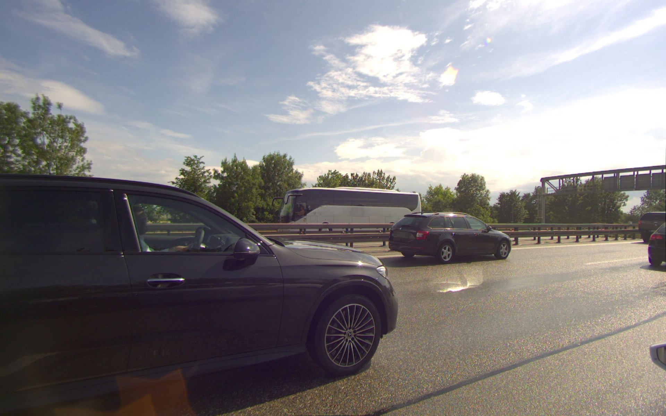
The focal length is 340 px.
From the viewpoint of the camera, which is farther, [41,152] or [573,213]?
[573,213]

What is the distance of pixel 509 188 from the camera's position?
238 feet

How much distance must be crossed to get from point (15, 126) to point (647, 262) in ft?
136

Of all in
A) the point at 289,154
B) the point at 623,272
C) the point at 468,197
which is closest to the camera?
the point at 623,272

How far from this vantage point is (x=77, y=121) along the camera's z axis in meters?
30.0

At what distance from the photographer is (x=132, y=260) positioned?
358 centimetres

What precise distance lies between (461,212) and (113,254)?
175 ft

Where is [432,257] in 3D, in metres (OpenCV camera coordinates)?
(2.77, 1.30, 9.78)

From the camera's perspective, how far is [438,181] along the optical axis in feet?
213

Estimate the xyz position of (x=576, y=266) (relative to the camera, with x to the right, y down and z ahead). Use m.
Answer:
(6.80, 1.52, 9.64)

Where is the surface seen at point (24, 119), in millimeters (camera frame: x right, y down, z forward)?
(-26975, -7599, 29570)

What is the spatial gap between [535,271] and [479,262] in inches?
57.6

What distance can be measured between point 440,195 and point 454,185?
664 centimetres

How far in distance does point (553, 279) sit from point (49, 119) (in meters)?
35.1

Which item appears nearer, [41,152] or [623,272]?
[623,272]

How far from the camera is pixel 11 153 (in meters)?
30.7

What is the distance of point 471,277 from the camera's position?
25.6 feet

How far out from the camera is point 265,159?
4130cm

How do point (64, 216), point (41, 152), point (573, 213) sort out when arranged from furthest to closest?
point (573, 213) → point (41, 152) → point (64, 216)

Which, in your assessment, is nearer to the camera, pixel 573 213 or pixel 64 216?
pixel 64 216

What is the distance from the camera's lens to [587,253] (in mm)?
12574

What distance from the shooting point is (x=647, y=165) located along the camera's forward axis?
44490 mm

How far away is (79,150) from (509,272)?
115ft
